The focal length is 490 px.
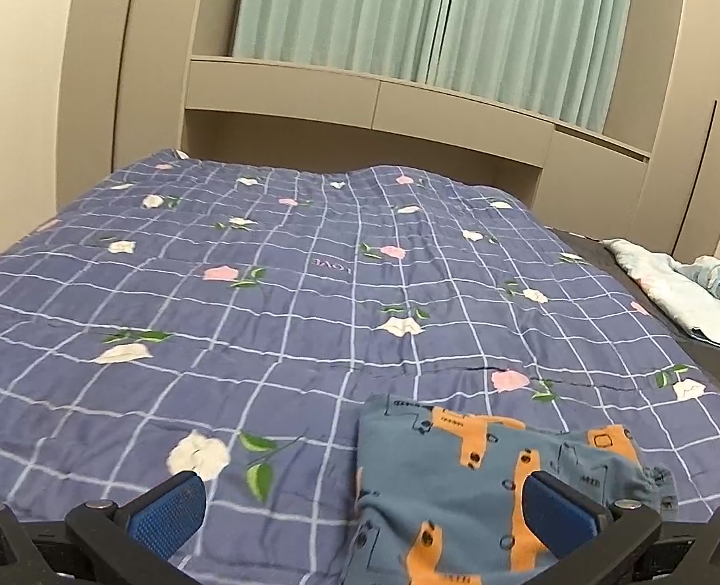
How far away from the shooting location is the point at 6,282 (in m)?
0.477

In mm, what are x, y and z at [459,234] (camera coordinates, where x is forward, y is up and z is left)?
(910, 111, -186)

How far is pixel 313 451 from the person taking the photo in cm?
33.3

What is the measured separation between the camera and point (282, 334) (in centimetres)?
48.5

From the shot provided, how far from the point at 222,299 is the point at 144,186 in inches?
22.22

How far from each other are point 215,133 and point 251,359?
5.491 ft

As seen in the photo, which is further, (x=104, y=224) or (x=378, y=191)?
(x=378, y=191)

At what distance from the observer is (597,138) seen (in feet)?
5.773

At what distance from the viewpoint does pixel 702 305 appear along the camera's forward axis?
0.911 metres

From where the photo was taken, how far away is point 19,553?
0.062 meters

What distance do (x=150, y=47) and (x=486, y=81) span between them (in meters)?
1.439

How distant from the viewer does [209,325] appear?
1.551ft

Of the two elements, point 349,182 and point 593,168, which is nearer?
point 349,182

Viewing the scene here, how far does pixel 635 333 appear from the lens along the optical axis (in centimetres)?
58.9

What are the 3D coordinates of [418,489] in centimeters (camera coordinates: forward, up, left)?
(26.7, -11.3, -3.4)

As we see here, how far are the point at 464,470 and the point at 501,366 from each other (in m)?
0.201

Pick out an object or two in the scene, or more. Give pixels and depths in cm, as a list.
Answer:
- crumpled light-blue blanket (707,292): 99.5 cm
- blue checked floral quilt (227,312): 50.3 cm

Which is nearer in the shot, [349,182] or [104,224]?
[104,224]
